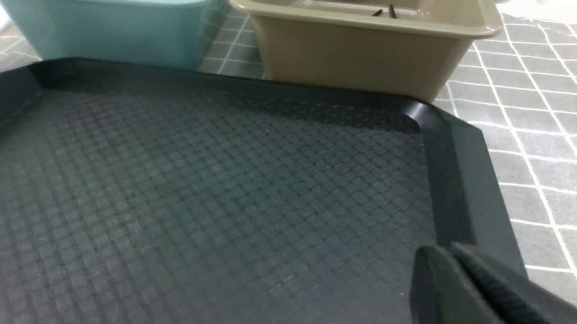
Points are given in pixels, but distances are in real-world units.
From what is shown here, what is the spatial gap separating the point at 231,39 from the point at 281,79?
0.128 m

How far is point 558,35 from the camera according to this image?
52.9cm

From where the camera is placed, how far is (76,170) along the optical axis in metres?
0.310

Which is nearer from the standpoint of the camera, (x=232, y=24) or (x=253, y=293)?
(x=253, y=293)

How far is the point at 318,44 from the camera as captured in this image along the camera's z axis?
0.349 metres

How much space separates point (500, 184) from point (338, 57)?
16.8 centimetres

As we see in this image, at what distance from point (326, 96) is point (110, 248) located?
22.6cm

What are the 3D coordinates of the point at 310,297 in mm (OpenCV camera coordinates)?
(8, 74, 236)

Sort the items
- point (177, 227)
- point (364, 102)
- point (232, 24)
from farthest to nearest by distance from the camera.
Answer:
point (232, 24) > point (364, 102) > point (177, 227)

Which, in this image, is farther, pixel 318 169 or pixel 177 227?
pixel 318 169

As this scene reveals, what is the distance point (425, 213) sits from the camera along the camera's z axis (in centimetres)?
28.8

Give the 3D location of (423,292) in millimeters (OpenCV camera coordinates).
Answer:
(28, 27, 91)

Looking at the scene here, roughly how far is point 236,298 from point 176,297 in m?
0.034

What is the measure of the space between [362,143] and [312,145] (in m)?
0.043

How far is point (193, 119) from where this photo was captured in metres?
0.361

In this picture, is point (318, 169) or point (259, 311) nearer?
point (259, 311)

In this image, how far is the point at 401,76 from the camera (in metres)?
0.363

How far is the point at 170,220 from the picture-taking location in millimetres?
276

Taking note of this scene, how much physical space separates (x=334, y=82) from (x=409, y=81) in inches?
2.64

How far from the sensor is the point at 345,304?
234 millimetres

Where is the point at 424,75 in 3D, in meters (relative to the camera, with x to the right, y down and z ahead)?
(0.112, -0.083, 0.360)

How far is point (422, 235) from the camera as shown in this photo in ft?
0.897

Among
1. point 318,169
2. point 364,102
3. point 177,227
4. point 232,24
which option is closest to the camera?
point 177,227
